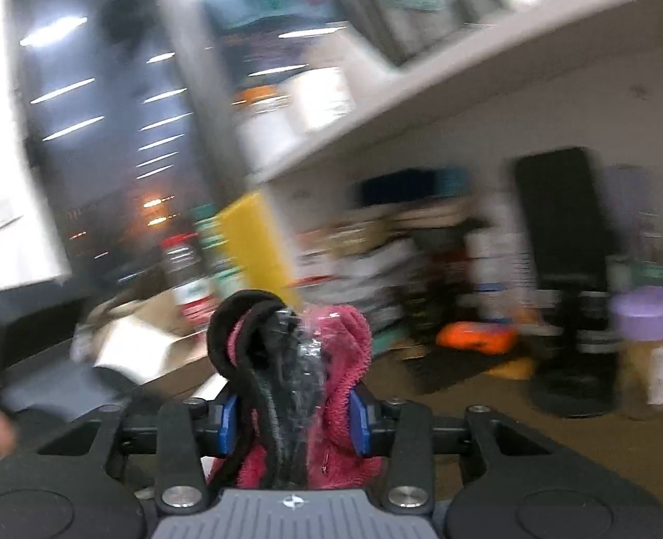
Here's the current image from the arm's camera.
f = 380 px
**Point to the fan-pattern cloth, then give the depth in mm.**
not in frame

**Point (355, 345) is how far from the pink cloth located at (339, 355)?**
6 mm

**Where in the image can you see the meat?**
no meat in view

